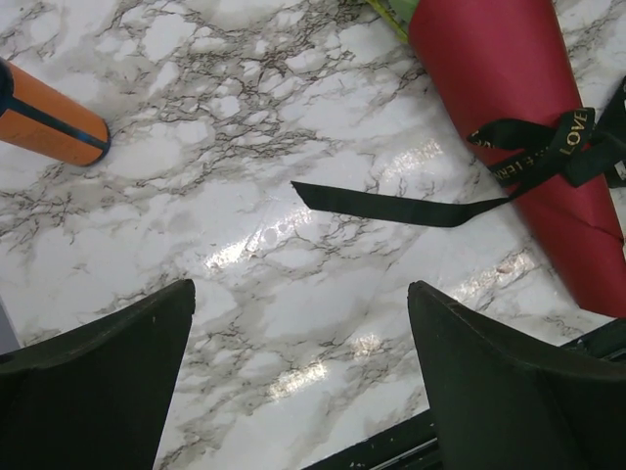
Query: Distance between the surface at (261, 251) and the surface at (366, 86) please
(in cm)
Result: Roughly 19.6 cm.
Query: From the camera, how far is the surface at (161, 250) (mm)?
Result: Approximately 383 mm.
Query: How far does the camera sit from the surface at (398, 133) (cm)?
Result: Estimated at 38.3 cm.
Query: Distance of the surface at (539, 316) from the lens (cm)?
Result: Its depth is about 37.6 cm.
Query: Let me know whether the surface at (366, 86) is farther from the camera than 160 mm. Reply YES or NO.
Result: YES.
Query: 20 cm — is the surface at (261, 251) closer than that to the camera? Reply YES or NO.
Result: NO.
